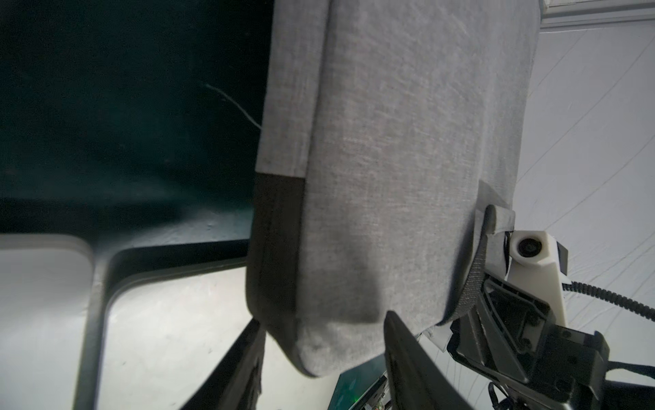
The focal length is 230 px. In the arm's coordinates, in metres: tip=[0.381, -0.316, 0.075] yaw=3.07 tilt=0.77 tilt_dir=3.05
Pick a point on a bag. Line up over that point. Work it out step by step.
Bag: pixel (407, 159)
Where the gripper would land: (324, 329)
Offset right in the picture: about 0.041 m
Offset up in the picture: about 0.060 m
Picture right, in the arm's axes = (cos(yaw), sin(yaw)) = (cos(3.07), sin(3.07)) = (-0.997, 0.072)
Picture up, in the arm's axes = (-sin(yaw), cos(yaw)) = (-0.072, -0.997)
Move = offset right * picture right + offset up * picture up = 0.041 * (-0.997, 0.072) + 0.060 * (-0.072, -0.997) = (-0.045, -0.057) m
Goal = tip + move = (0.381, -0.316) + (-0.045, -0.057) = (0.336, -0.373) m
Length of the move = sqrt((-0.045)^2 + (-0.057)^2) = 0.073 m
Lined up to begin with (within 0.02 m)? 0.073 >= 0.02, so no
